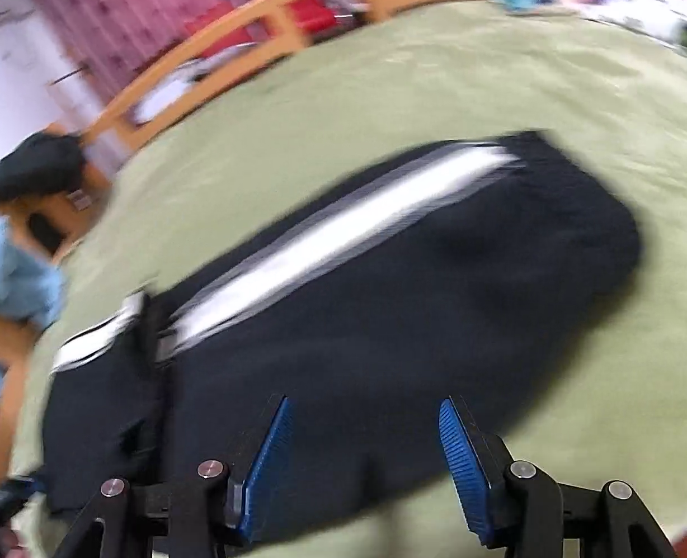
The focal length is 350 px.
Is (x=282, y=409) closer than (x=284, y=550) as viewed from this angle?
Yes

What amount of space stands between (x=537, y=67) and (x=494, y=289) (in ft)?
1.441

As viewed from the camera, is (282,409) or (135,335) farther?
(135,335)

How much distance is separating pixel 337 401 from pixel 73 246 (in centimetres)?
111.1

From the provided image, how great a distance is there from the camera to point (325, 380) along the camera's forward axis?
0.190 meters

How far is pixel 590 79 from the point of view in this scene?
32.9 cm

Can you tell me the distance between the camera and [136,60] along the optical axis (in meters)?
1.685

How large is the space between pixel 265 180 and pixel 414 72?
12.41 inches

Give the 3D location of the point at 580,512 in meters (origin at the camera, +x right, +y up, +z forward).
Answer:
(0.055, -0.053, 0.052)

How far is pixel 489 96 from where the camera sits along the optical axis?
1.233 feet

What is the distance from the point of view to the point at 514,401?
0.155 m

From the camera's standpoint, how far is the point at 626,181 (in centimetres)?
21.5

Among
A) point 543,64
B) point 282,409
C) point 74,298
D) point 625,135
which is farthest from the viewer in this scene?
point 74,298

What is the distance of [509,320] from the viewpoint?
0.171 metres

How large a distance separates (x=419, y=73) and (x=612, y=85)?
30.9cm

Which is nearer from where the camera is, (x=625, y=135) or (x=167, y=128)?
(x=625, y=135)

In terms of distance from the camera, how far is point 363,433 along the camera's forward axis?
6.57 inches

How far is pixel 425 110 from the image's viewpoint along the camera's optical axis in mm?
404

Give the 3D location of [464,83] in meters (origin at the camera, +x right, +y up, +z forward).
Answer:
(0.167, 0.290, 0.425)

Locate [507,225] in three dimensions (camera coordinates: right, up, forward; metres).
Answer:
(0.102, 0.036, 0.199)

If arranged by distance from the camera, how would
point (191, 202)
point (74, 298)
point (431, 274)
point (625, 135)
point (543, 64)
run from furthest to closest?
point (74, 298), point (191, 202), point (543, 64), point (625, 135), point (431, 274)

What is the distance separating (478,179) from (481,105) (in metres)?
0.221

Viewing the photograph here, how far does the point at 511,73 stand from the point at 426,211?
36.7 cm
